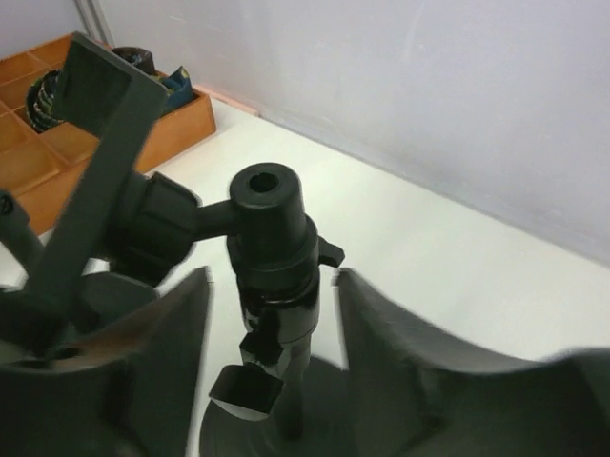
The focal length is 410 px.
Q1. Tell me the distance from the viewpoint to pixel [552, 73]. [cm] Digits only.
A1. 30.5

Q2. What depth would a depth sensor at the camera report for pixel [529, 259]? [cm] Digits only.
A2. 35.6

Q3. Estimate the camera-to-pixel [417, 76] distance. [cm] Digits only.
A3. 37.4

